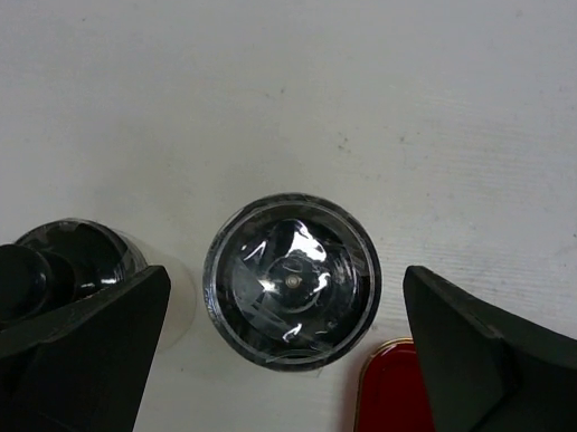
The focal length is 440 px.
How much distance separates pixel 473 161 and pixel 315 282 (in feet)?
0.674

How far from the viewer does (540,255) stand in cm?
28.8

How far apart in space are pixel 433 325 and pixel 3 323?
0.433 feet

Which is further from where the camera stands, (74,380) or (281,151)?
(281,151)

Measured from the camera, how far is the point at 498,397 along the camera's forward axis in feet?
0.256

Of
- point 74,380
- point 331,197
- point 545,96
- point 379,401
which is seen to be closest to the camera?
point 74,380

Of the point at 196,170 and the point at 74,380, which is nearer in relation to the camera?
the point at 74,380

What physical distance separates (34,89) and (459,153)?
305 mm

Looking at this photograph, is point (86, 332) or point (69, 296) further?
point (69, 296)

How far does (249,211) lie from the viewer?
157 millimetres

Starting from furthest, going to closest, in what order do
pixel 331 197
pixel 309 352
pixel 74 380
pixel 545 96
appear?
pixel 545 96
pixel 331 197
pixel 309 352
pixel 74 380

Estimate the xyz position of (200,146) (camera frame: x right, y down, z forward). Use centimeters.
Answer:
(-6.1, -4.8, 30.4)

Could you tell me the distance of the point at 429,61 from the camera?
12.75 inches

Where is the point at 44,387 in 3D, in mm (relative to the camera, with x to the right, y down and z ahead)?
(-45, 32, 80)

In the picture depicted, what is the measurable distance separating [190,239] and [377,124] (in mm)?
152

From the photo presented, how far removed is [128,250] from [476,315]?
138 millimetres

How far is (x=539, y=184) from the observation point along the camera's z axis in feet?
0.986

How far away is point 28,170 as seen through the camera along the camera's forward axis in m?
0.299

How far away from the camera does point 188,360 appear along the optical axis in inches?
10.56

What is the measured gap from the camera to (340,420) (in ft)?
0.854

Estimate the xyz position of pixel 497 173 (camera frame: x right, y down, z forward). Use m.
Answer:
(0.146, -0.030, 0.302)

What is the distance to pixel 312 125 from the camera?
0.309 meters
